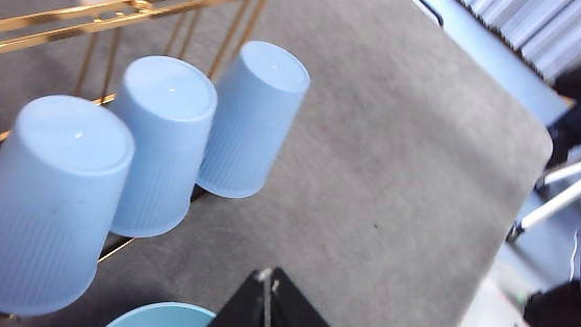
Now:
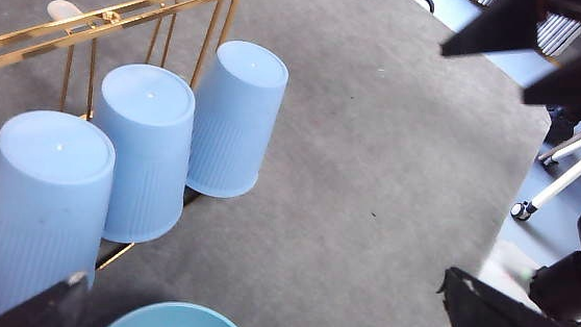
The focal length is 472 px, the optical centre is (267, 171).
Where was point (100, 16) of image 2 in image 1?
[129, 3]
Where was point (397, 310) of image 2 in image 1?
[393, 325]
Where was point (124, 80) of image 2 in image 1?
[149, 72]
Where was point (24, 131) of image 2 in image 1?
[43, 116]
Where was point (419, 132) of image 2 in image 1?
[425, 147]
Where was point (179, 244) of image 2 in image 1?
[181, 241]
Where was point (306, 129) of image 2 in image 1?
[315, 135]
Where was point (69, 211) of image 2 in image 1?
[82, 202]
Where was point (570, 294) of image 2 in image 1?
[564, 322]
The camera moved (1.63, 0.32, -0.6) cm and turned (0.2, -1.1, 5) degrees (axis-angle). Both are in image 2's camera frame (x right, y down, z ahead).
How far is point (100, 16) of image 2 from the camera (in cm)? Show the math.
Match in image 1: (129, 3)
Lens distortion: small
With the camera's turn undone = (129, 3) rotated by (-0.2, 1.1, -5) degrees = (125, 18)
Shift in x = 125 − 100 = 25 px
Pixels from centre = 125 − 267 = -142 px
Depth = (focal length × move right − pixels from centre × move ahead) / shift = (472 × 1.63 − (-142) × (-0.6)) / 25 = (769.36 − 85.2) / 25 = 684.16 / 25 = 27.4 cm
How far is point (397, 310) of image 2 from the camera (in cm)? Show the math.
Match in image 1: (393, 325)
Lens distortion: small
With the camera's turn undone = (393, 325) rotated by (-0.2, 1.1, -5) degrees = (416, 316)
Shift in x = 416 − 397 = 19 px
Pixels from centre = 416 − 267 = 149 px
Depth = (focal length × move right − pixels from centre × move ahead) / shift = (472 × 1.63 − 149 × (-0.6)) / 19 = (769.36 − (-89.4)) / 19 = 858.76 / 19 = 45.2 cm
